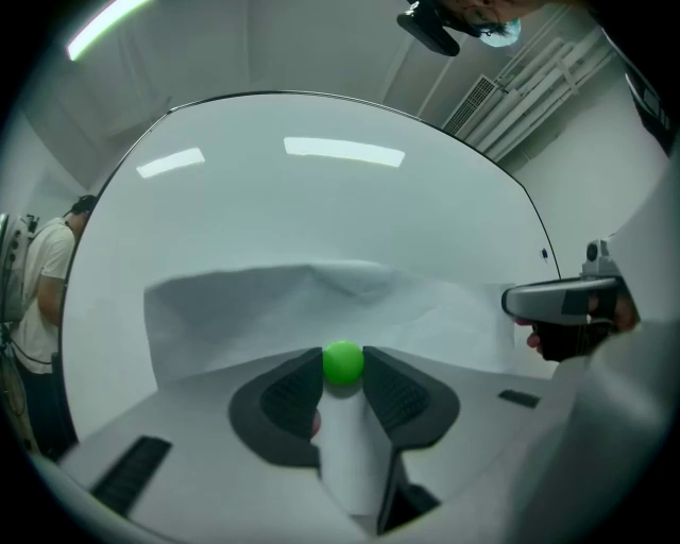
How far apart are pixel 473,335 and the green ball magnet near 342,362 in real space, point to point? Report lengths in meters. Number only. 0.125
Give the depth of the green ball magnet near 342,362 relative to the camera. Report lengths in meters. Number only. 0.105
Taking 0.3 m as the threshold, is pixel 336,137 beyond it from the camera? nope
